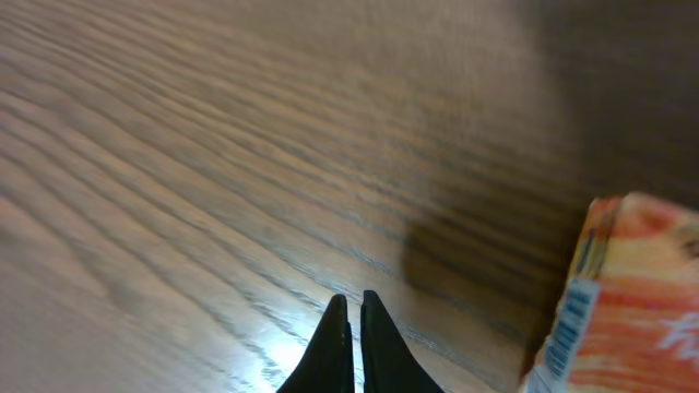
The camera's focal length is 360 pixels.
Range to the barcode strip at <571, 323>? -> 4.3 in.
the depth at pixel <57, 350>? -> 6.4 in.
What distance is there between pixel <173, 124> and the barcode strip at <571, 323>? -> 6.8 in.
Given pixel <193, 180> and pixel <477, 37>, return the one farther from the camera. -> Pixel <193, 180>.
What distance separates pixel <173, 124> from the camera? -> 6.3 in.
